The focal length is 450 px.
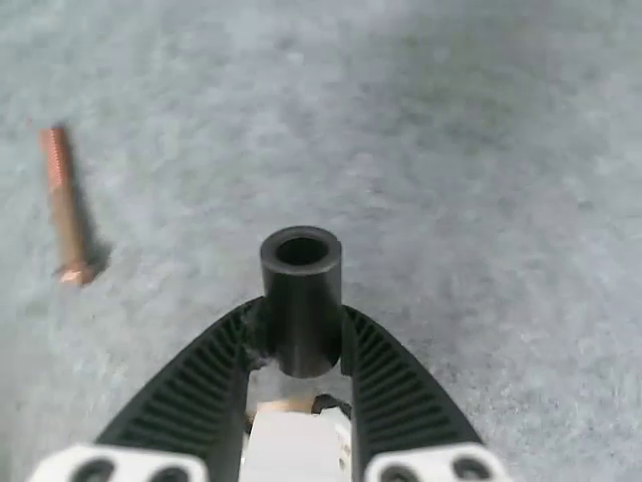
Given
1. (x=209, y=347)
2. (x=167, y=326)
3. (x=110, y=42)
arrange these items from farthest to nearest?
1. (x=167, y=326)
2. (x=110, y=42)
3. (x=209, y=347)

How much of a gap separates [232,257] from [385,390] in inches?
6.04

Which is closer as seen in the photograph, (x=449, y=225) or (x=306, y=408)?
(x=449, y=225)

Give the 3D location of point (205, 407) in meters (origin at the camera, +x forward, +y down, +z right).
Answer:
(0.090, 0.033, -0.025)

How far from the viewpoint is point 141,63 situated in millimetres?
213

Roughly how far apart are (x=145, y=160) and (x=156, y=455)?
176mm

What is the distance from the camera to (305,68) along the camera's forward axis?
0.214 metres

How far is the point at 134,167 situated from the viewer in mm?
223

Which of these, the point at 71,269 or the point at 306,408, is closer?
the point at 71,269

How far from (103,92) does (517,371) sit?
10.09 inches

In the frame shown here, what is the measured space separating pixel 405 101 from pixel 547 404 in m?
0.184

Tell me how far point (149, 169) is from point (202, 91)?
46 millimetres

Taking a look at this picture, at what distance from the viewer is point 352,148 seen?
223 mm

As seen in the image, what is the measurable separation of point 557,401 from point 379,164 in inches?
6.58

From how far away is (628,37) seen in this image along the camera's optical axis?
0.702 feet

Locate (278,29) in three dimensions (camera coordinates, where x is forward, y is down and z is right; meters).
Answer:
(0.210, -0.098, -0.024)

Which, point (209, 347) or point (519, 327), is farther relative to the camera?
point (519, 327)

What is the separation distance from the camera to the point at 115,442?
78 mm

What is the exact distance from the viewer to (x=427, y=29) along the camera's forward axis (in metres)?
0.211

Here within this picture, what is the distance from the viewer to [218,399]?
0.305 ft

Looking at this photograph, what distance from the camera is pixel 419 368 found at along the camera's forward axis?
0.101 m

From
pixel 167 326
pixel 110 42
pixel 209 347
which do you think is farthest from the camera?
pixel 167 326

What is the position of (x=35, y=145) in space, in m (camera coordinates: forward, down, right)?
(0.220, -0.047, -0.143)
